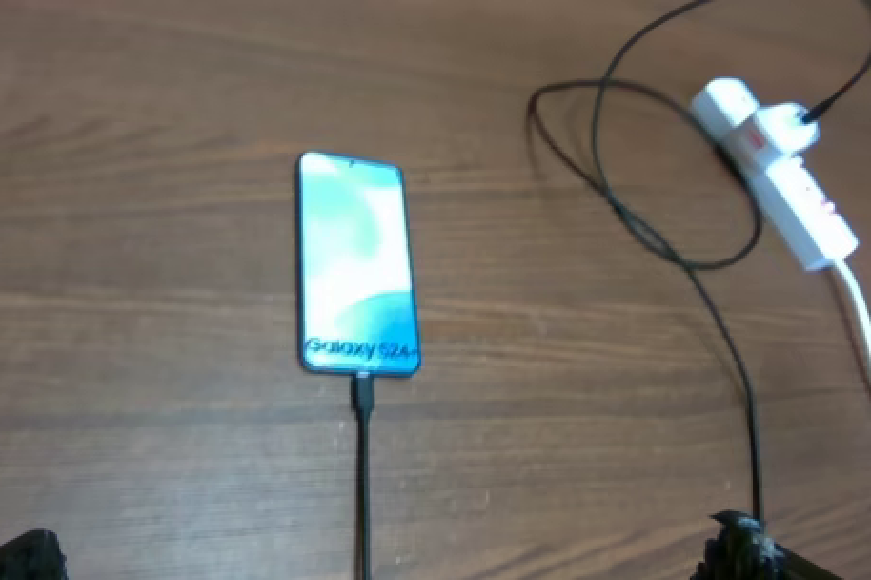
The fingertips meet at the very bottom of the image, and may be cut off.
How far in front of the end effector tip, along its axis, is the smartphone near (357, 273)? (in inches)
roughly 12.0 in
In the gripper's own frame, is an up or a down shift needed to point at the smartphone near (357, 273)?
down
